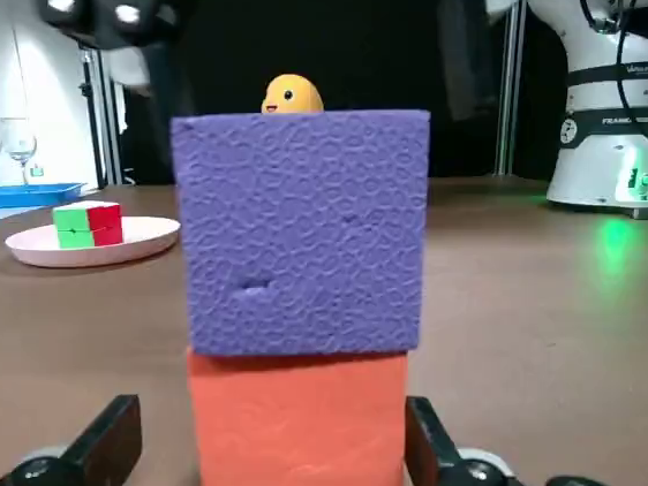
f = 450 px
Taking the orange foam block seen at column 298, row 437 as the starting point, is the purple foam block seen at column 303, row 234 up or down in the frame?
up

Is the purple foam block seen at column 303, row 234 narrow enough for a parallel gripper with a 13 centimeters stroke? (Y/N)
Y

